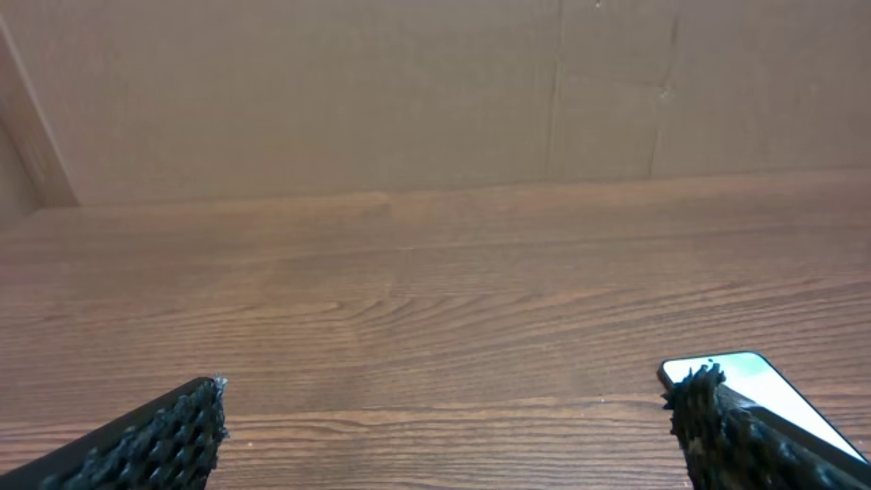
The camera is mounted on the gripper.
L/R offset to the phone from the tips?
Right 21.2 cm
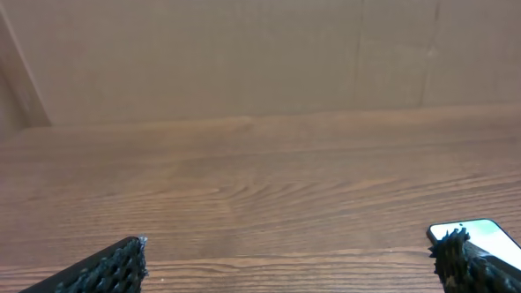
L/R offset to the phone from the tips?
Right 21.3 cm
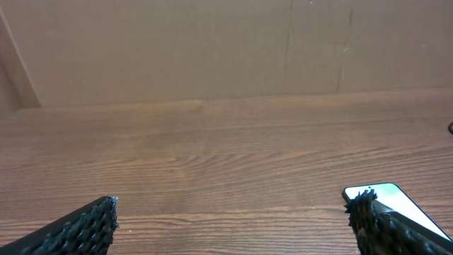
L/R offset to the phone from the tips?
Right 21.3 cm
